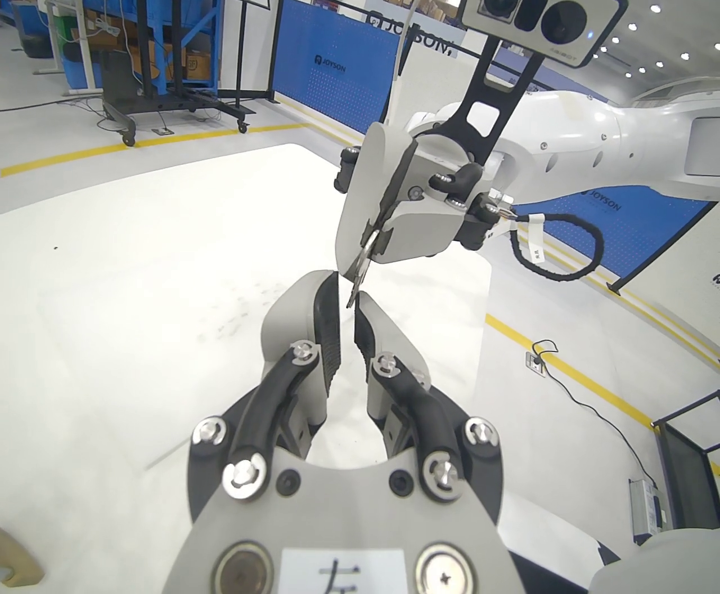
<question>Depth to the spot at pixel column 228, row 287, please.
a) 46.6 centimetres
b) 32.1 centimetres</question>
<answer>b</answer>
<question>Tell me how far into the scene the spot at pixel column 288, row 260 sits, measured from the camera.
a) 38.9 centimetres
b) 83.8 centimetres
c) 180.3 centimetres
d) 18.1 centimetres</question>
<answer>a</answer>
<question>how much behind the spot at pixel column 84, row 532 is the spot at pixel column 278, row 55
a) 287.2 centimetres
b) 568.5 centimetres
c) 145.0 centimetres</question>
<answer>a</answer>
